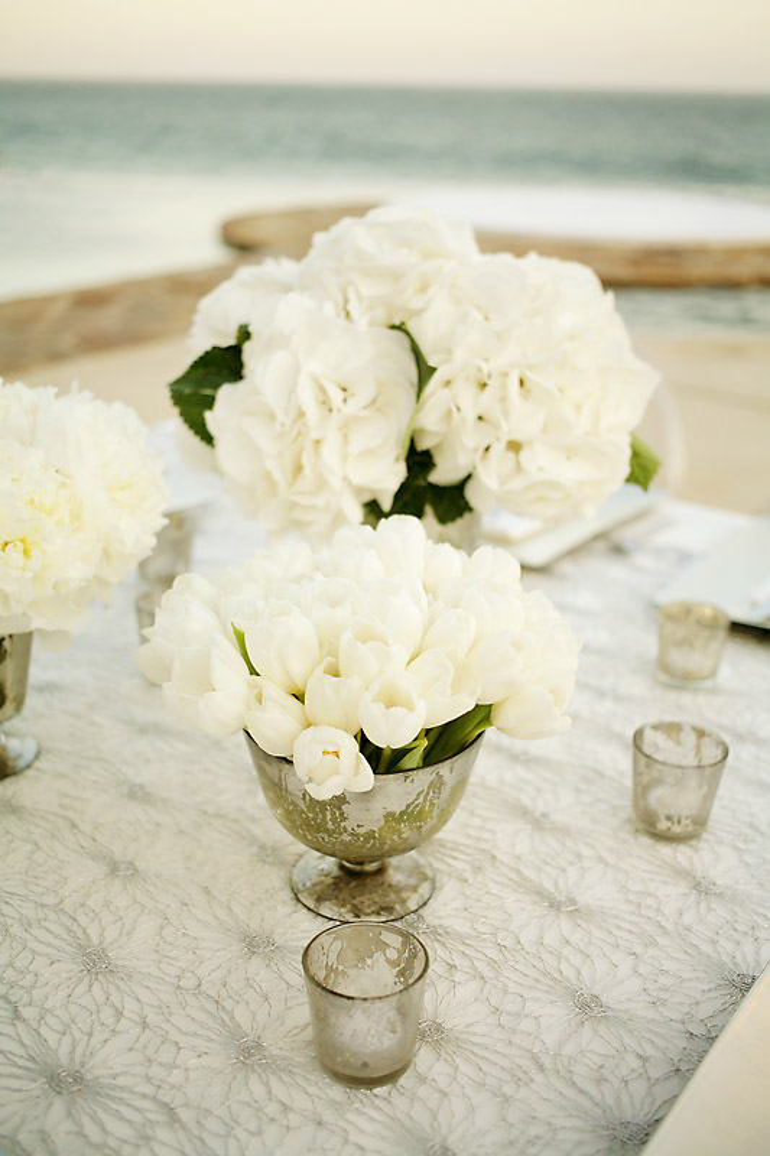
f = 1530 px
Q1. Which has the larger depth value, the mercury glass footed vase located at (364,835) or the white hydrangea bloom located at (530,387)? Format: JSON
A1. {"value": "white hydrangea bloom"}

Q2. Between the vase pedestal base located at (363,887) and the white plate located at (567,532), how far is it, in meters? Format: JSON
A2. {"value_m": 0.545}

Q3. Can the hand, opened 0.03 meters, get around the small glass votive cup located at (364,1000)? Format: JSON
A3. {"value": false}

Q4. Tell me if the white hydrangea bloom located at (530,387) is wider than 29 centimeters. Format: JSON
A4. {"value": false}

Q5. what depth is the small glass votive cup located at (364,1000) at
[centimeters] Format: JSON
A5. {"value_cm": 71.4}

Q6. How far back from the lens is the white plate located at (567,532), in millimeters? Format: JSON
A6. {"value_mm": 1339}

